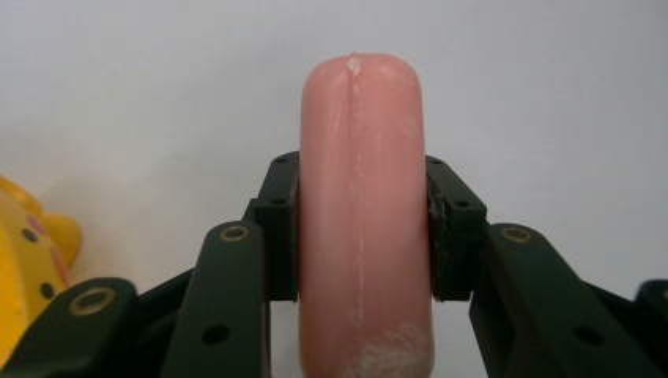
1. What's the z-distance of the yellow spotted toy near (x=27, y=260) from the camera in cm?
11.0 cm, roughly.
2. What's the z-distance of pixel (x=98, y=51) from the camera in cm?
19.6 cm, roughly.
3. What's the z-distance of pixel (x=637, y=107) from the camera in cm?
19.5 cm, roughly.
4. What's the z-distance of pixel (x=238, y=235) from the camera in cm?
7.7 cm, roughly.
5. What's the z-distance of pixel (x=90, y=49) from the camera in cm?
19.6 cm, roughly.
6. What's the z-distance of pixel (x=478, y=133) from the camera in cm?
18.7 cm, roughly.
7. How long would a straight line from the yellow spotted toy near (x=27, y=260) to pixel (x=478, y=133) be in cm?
It comes to 20.1 cm.
